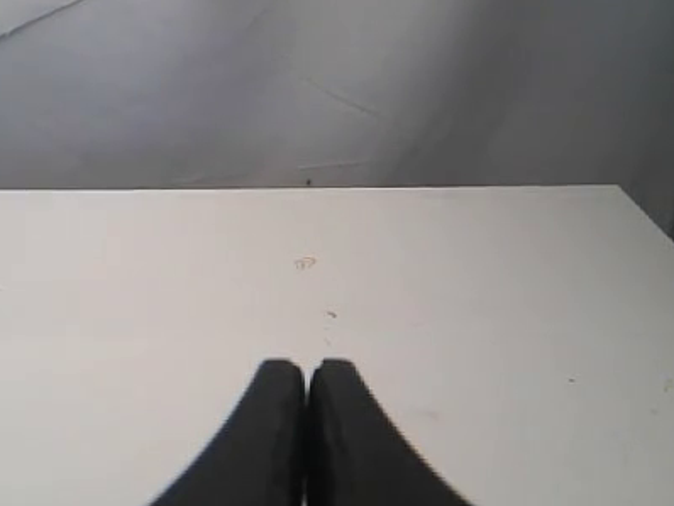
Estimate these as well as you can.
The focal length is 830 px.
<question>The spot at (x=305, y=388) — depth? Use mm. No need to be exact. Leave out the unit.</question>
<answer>110</answer>
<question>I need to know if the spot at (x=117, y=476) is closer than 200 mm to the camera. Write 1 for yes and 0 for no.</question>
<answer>0</answer>
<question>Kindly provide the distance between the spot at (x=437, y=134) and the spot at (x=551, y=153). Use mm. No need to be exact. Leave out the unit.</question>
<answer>144</answer>
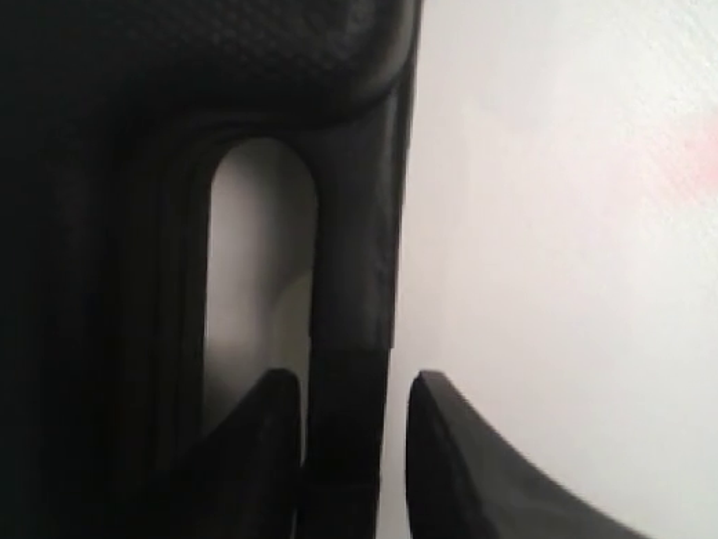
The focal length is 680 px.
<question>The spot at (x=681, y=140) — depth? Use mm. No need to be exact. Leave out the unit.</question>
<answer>137</answer>
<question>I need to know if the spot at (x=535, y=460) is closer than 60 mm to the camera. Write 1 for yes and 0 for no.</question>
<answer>0</answer>
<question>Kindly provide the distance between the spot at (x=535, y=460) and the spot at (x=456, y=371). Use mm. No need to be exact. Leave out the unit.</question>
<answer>26</answer>
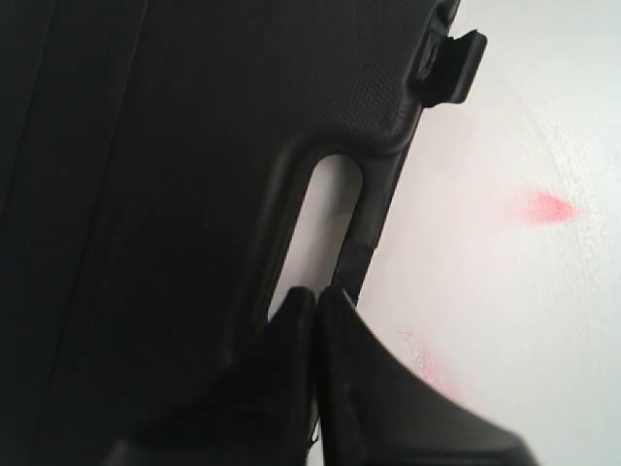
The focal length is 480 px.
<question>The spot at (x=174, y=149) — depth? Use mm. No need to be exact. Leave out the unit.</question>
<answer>189</answer>
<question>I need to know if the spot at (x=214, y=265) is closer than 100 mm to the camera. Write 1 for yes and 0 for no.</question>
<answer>0</answer>
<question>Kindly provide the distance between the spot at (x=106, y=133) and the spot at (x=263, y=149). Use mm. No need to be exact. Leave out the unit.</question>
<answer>64</answer>
